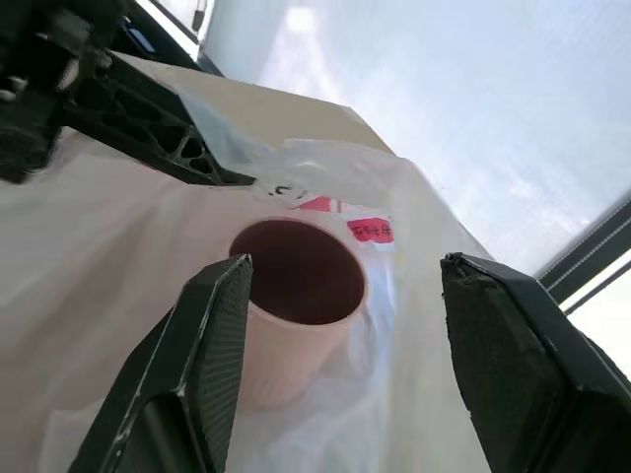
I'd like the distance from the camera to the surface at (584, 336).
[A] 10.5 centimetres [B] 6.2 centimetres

[B]

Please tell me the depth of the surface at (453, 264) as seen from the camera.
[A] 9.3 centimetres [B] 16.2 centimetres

[A]

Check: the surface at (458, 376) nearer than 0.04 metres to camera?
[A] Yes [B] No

[B]

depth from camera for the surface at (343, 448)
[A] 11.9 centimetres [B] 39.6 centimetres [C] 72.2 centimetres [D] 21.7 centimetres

[D]

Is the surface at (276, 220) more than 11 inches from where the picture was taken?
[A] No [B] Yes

[A]

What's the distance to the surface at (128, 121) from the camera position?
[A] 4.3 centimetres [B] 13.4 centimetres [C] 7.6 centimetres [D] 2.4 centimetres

[B]

